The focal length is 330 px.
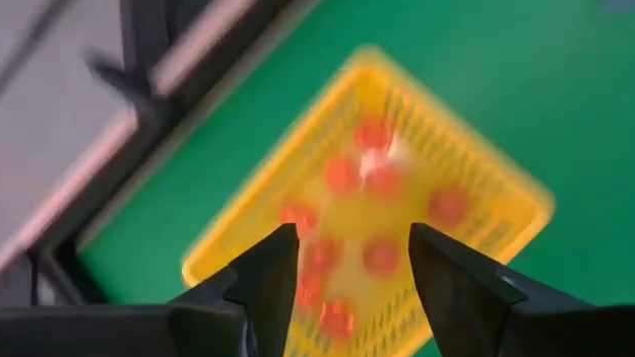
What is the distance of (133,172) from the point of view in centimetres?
22.1

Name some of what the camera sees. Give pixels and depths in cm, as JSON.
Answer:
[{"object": "tray", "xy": [472, 169], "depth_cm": 14.2}]

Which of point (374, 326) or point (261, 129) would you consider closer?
point (374, 326)

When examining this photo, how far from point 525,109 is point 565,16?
2.20 inches

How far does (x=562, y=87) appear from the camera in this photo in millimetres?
178

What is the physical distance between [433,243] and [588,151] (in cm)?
14.7

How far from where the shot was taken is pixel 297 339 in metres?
0.176

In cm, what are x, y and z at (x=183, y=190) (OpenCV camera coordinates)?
(-9.1, 0.8, 22.5)

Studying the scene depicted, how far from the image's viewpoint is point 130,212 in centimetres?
23.3

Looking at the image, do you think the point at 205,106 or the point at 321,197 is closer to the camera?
the point at 321,197

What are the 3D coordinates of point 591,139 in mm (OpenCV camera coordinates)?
(148, -21, 173)

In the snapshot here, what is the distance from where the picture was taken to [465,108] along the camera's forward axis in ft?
0.616

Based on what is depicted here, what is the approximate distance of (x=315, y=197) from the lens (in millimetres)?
177

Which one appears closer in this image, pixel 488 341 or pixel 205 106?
pixel 488 341

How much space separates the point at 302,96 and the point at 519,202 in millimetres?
136

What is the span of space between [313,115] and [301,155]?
20mm

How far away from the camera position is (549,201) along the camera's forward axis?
6.91 inches

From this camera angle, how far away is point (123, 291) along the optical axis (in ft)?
0.763
